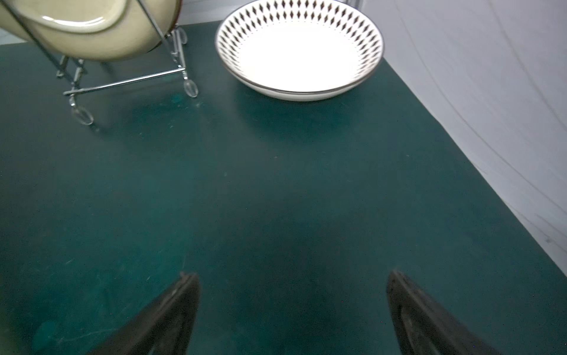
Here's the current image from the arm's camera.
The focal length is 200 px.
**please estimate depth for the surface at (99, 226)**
~17.6 cm

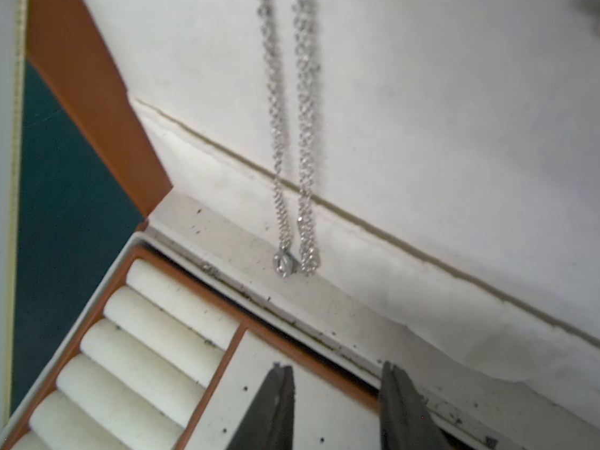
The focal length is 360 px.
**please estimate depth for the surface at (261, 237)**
~17.6 cm

